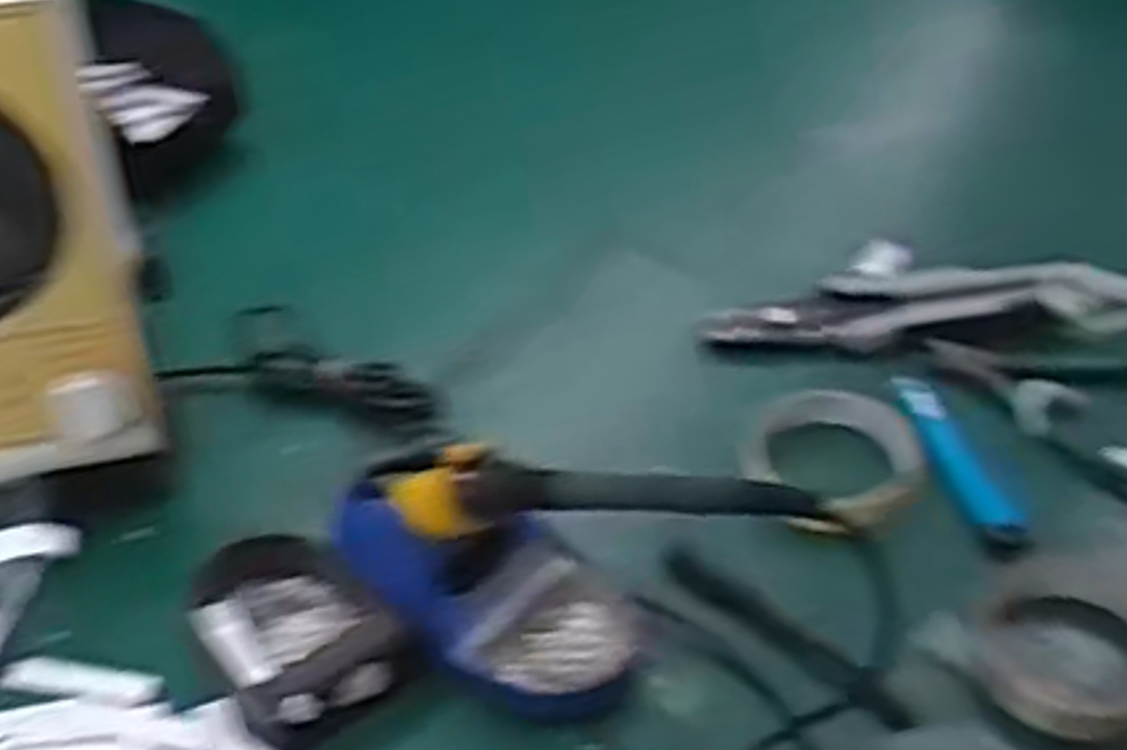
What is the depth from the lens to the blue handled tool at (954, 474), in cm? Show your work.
Edge pixels: (892, 378), (1020, 551)
Real span across the line of sight ≈ 10.9 cm
Span in the image = √((1020 − 892)² + (551 − 378)²) = 215 px
Focal length ≈ 1500 px
Distance = focal length × real span ÷ span in the image = 1500 × 10.9 ÷ 215 = 76.0 cm
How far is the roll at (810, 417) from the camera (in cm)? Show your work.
Edge pixels: (739, 460), (926, 460)
Real span across the line of sight ≈ 9.5 cm
Span in the image = 926 − 739 = 187 px
Distance = focal length × real span ÷ span in the image = 1500 × 9.5 ÷ 187 = 76.2 cm
